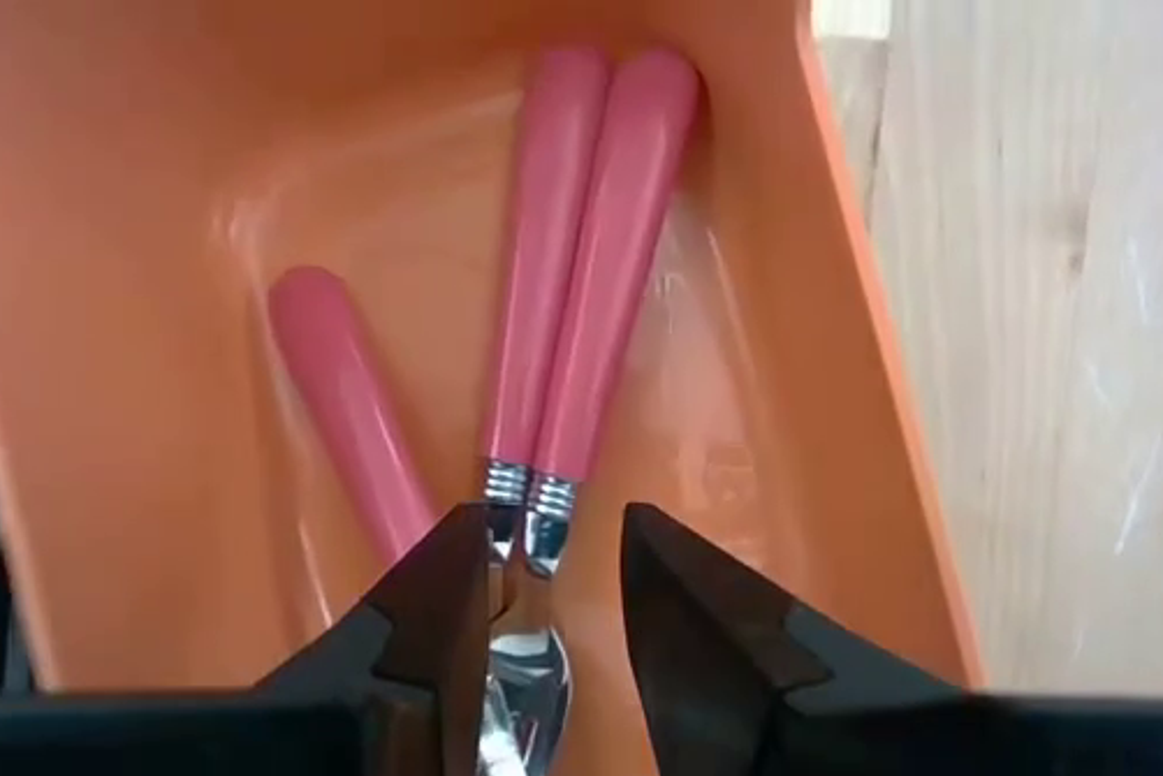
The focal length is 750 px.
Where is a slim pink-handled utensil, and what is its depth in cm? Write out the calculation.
Location: (656, 82)
Opposite edges: (526, 554), (665, 51)
Apparent size = √((665 − 526)² + (554 − 51)²) = 522 px
True size ≈ 11.7 cm
Depth = focal length × true size / apparent size = 750 × 11.7 / 522 = 16.8 cm
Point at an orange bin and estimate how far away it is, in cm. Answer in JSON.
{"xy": [181, 147], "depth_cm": 16.3}
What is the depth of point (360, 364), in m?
0.180
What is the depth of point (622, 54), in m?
0.172
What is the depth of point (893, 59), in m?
0.170
